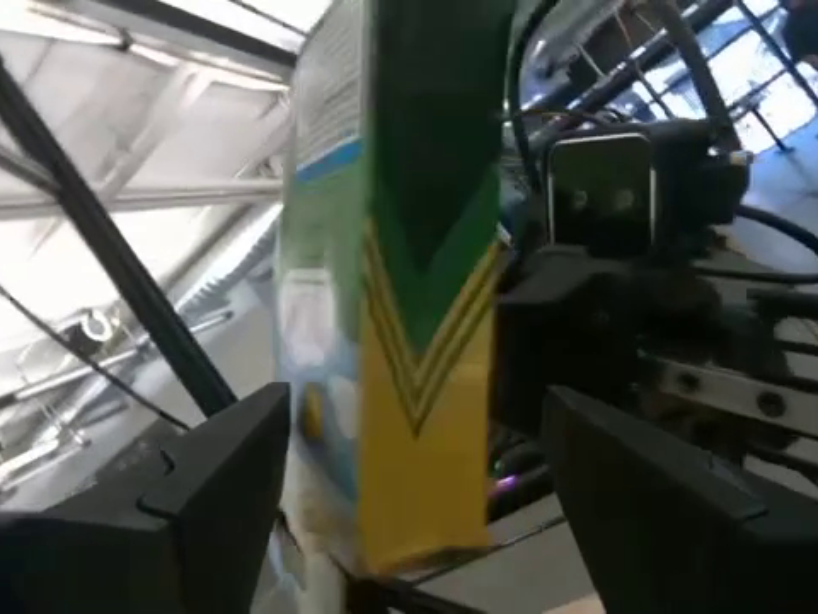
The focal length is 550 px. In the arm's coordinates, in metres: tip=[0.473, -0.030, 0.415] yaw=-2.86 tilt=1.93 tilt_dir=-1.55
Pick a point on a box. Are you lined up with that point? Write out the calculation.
Box: at (406, 324)
Spot straight below the gripper: (427, 404)
Offset right in the picture ≈ 0.004 m
Offset up in the picture ≈ -0.017 m (as if seen from straight overhead; perspective puts the point's pixel above the landing spot)
Picture right, in the arm's axes = (cos(yaw), sin(yaw)) = (cos(-2.86), sin(-2.86)) = (-0.961, -0.278)
Picture up, in the arm's axes = (-sin(yaw), cos(yaw)) = (0.278, -0.961)
Move = offset right * picture right + offset up * picture up = 0.004 * (-0.961, -0.278) + (-0.017) * (0.278, -0.961) = (-0.009, 0.015) m
Goal = tip + move = (0.473, -0.030) + (-0.009, 0.015) = (0.464, -0.015) m
Length of the move = sqrt((-0.009)^2 + 0.015^2) = 0.017 m
Lined up (within 0.02 m)? 0.017 < 0.02, so yes
